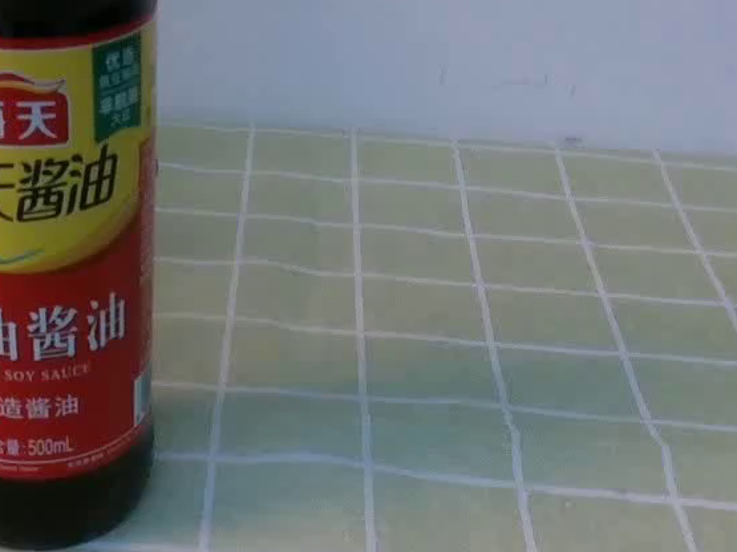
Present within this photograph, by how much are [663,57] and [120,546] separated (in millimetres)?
374

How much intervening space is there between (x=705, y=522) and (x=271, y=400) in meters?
0.143

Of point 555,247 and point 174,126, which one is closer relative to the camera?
point 555,247

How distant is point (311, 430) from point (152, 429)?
6.5 centimetres

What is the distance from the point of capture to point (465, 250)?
1.669 feet

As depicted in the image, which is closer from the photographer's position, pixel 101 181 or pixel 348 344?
pixel 101 181

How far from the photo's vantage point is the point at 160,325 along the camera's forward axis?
43.7 cm

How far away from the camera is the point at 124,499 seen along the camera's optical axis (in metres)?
0.338

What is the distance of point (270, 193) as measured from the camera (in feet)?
1.745

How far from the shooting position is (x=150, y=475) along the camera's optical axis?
1.198 feet

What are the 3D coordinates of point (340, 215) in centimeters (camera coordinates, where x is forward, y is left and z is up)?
(52.2, 1.2, 2.6)

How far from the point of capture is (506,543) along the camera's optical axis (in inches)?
14.22

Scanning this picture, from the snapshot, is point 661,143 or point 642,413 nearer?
point 642,413

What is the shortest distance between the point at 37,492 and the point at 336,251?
8.11 inches

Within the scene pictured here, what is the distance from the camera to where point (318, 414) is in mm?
402

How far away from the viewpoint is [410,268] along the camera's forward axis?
0.491 metres

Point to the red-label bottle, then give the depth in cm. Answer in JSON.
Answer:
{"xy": [24, 251], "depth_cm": 27.8}

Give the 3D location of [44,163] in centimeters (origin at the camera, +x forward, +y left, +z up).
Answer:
(26.7, 7.3, 2.5)
